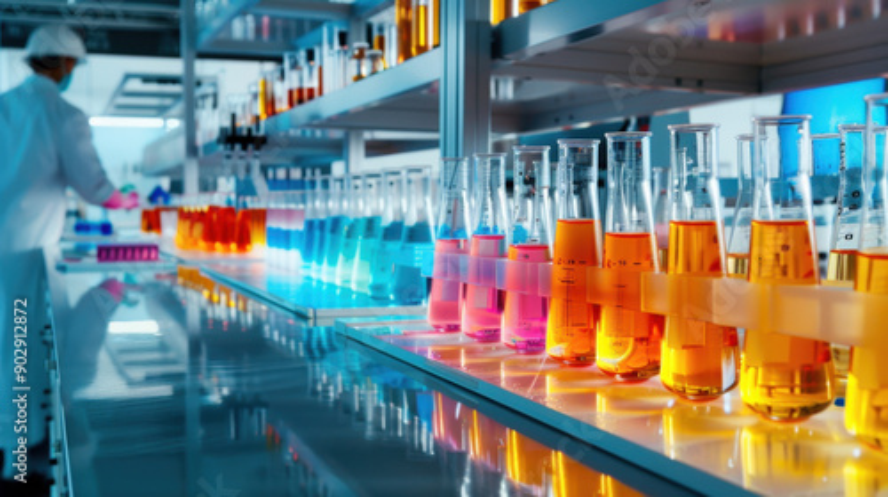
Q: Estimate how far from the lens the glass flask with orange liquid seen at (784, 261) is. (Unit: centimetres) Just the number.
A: 83.8
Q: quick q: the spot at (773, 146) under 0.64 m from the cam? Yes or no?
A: No.
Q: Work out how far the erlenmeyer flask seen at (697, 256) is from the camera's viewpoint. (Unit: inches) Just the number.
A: 35.6
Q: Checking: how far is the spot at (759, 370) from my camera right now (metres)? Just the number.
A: 0.835
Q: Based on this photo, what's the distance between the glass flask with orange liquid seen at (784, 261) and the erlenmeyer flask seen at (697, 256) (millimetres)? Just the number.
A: 80
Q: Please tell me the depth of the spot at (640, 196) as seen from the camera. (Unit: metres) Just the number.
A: 0.978
